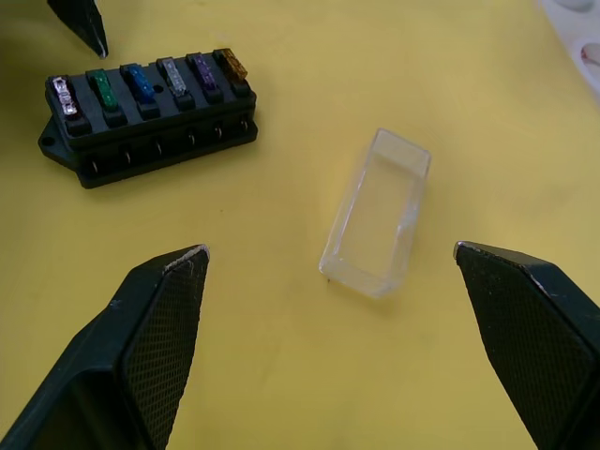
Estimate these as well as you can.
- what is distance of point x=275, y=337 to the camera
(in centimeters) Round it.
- 16 cm
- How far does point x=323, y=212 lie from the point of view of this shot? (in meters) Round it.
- 0.20 m
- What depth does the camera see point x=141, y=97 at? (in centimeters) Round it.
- 17 cm
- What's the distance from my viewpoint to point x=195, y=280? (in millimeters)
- 91 mm
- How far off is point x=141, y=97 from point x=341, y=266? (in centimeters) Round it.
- 13 cm
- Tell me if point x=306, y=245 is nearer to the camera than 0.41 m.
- yes
